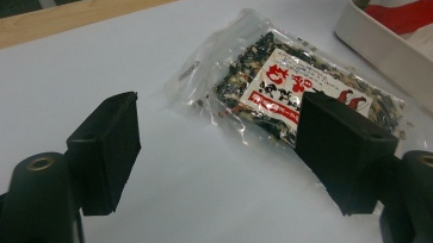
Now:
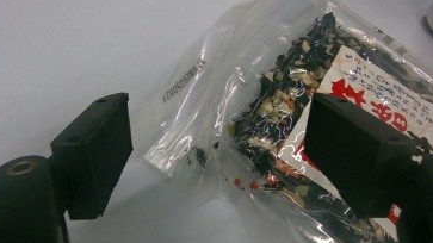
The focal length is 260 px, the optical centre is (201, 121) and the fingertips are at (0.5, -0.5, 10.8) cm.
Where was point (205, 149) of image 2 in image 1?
[202, 99]
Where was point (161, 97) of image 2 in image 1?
[177, 78]
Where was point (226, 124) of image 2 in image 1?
[211, 87]
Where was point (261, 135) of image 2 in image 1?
[231, 92]
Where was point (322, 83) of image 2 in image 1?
[263, 67]
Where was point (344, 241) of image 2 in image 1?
[273, 134]
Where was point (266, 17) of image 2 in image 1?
[232, 36]
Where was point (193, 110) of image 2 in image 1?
[194, 85]
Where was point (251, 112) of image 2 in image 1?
[224, 81]
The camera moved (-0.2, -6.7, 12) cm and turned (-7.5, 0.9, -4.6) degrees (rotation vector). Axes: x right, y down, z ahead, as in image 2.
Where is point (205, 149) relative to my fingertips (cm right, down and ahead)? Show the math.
Same point in image 1: (202, 99)
Lens distortion: small
With the camera's turn undone = (202, 99) rotated by (7.5, -0.9, 4.6) degrees = (201, 64)
Shift in y = 64 - 149 = -85 px
Pixels from centre = 64 - 121 = -57 px
Depth = (focal length × move down - pixels from centre × move ahead) / shift = (260 × (-6.7) - (-57) × 12) / (-85) = (-1742 - (-684)) / (-85) = -1058 / (-85) = 12.4 cm
Right of the camera = (x - centre x) × depth / focal length = (205 - 201) × 12.4 / 260 = 0.2 cm
Down from the camera = (y - centre y) × depth / focal length = (149 - 121) × 12.4 / 260 = 1.3 cm
Offset = (right, down, depth) - fingertips = (0.2, 1.3, 12.4) - (0.5, -0.5, 10.8) = (-0.3, 1.8, 1.6) cm
Would the fingertips close on that exact spot? no
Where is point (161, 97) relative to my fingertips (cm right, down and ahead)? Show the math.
Same point in image 1: (177, 78)
Lens distortion: small
With the camera's turn undone = (177, 78) rotated by (7.5, -0.9, 4.6) degrees = (177, 40)
Shift in y = 40 - 97 = -57 px
Pixels from centre = 40 - 121 = -81 px
Depth = (focal length × move down - pixels from centre × move ahead) / shift = (260 × (-6.7) - (-81) × 12) / (-57) = (-1742 - (-972)) / (-57) = -770 / (-57) = 13.5 cm
Right of the camera = (x - centre x) × depth / focal length = (161 - 201) × 13.5 / 260 = -2.1 cm
Down from the camera = (y - centre y) × depth / focal length = (97 - 121) × 13.5 / 260 = -1.2 cm
Offset = (right, down, depth) - fingertips = (-2.1, -1.2, 13.5) - (0.5, -0.5, 10.8) = (-2.6, -0.7, 2.7) cm
Would the fingertips close on that exact spot? no
